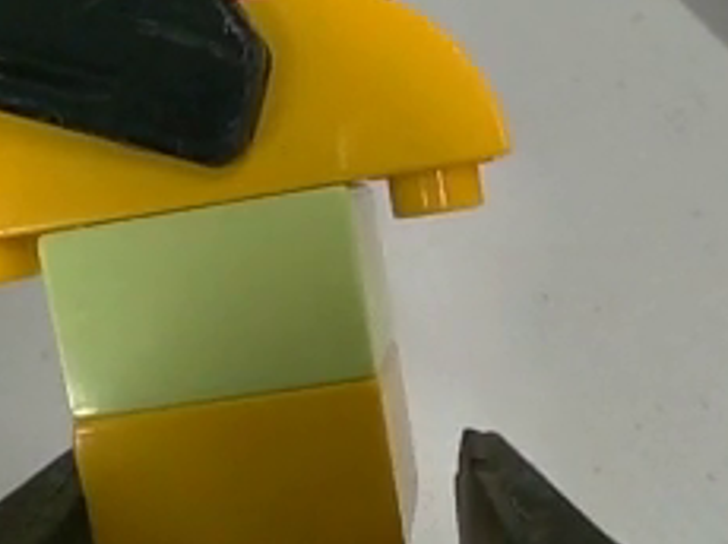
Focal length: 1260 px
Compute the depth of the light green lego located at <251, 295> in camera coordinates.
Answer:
0.121 m
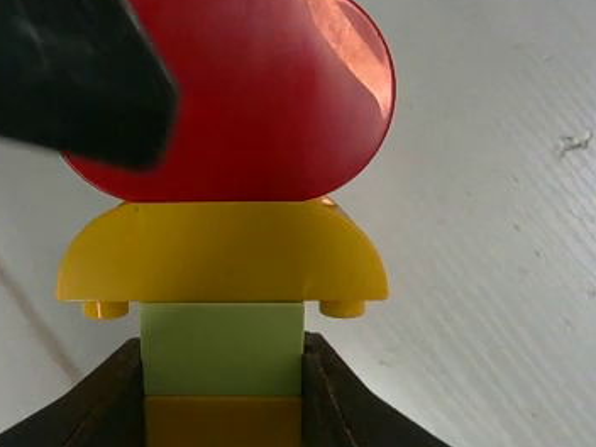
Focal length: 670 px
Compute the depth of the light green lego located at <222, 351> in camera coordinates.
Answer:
0.130 m
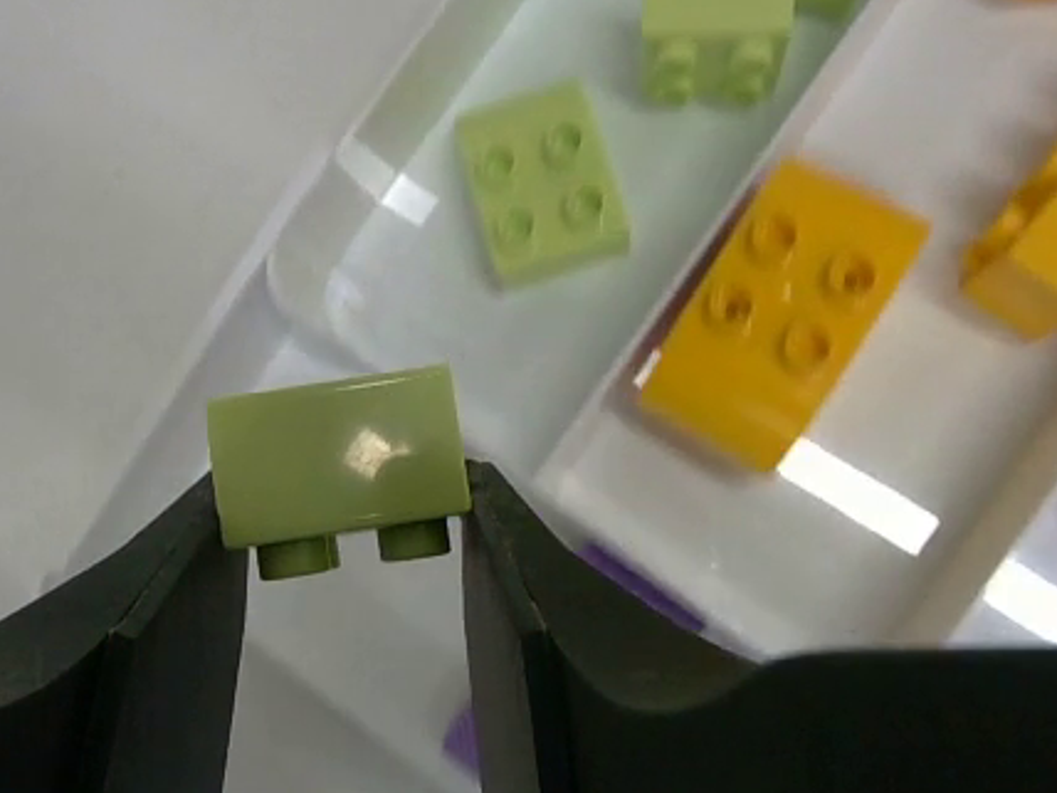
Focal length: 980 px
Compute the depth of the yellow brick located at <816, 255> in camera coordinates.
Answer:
0.188 m
